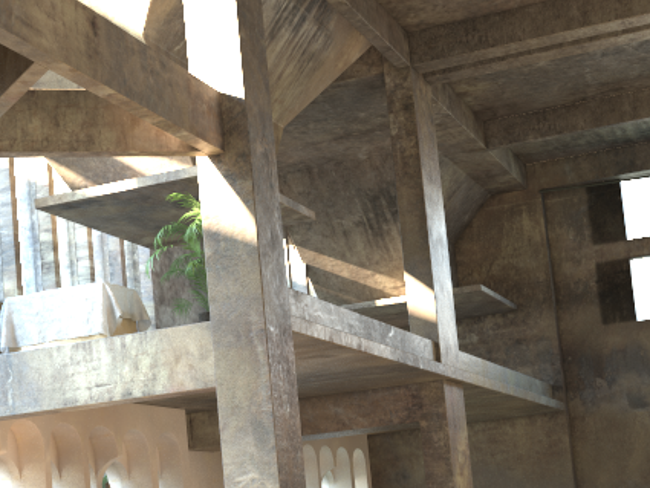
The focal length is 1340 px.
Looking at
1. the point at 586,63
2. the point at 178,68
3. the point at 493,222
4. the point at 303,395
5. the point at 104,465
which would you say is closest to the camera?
the point at 178,68

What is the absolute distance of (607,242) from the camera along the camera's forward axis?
29.5 metres

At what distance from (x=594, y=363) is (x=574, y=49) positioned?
9631 millimetres

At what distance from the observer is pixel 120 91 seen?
477 inches

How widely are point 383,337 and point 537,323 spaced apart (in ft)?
38.8

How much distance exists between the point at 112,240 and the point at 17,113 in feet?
23.6

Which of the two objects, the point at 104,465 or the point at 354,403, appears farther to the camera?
the point at 354,403

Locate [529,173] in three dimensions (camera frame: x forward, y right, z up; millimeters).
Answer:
(30016, 4509, 1515)

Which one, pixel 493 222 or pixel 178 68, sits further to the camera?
pixel 493 222

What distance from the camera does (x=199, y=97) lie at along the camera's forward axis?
13.8 metres

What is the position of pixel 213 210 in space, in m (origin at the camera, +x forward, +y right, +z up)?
(14.09, -1.16, 0.34)

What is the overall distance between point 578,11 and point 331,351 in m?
7.55

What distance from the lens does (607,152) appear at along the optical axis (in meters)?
29.5

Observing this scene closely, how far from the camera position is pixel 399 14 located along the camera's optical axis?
68.4 feet

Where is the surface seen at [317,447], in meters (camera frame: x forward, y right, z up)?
(26.41, -0.15, -4.04)

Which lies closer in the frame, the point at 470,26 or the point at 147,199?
the point at 147,199

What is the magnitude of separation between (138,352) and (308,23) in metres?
6.83

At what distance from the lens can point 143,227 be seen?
18890 millimetres

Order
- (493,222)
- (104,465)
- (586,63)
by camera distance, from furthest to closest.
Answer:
(493,222)
(586,63)
(104,465)

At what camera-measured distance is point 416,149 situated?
2123 cm

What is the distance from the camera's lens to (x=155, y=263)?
22.1m

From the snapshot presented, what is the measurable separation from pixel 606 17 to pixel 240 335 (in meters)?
9.48

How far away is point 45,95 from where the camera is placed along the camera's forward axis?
44.9 ft
